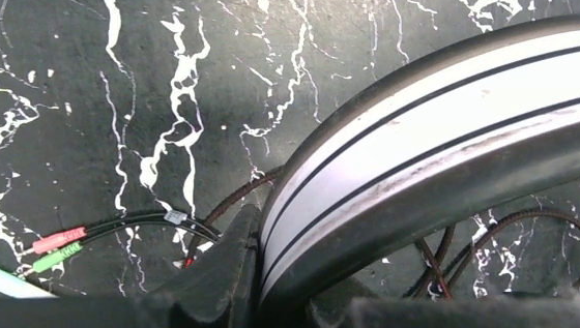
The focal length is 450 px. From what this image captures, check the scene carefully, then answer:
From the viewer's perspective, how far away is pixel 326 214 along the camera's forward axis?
0.08m

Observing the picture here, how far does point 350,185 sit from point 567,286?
0.35 m

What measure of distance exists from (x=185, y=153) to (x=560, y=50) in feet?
0.81

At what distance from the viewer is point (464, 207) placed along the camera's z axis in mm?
69

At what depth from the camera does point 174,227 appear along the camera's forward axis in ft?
1.00

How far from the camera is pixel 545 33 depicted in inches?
3.20

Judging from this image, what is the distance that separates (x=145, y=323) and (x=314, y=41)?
0.27 meters

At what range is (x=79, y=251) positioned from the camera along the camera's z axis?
301 mm

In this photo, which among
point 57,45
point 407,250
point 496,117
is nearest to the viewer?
point 496,117

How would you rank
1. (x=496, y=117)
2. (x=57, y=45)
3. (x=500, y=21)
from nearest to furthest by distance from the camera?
1. (x=496, y=117)
2. (x=57, y=45)
3. (x=500, y=21)

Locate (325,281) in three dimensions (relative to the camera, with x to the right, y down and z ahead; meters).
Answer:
(0.006, 0.021, 0.079)

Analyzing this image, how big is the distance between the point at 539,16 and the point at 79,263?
35.4 cm

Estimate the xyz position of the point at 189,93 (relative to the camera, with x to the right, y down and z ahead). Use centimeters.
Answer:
(-6.5, -4.5, 28.7)

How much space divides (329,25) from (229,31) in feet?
0.21

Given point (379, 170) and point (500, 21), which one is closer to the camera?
point (379, 170)

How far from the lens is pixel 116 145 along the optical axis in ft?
0.94

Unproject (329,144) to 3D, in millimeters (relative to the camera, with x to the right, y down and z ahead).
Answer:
(8, -4, 93)

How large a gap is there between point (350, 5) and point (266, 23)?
0.06 m

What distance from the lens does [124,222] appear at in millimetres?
300

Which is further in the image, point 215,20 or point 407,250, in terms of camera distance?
point 407,250

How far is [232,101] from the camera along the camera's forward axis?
0.29 metres

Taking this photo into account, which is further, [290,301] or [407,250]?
[407,250]

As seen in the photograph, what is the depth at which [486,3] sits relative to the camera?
0.974 ft
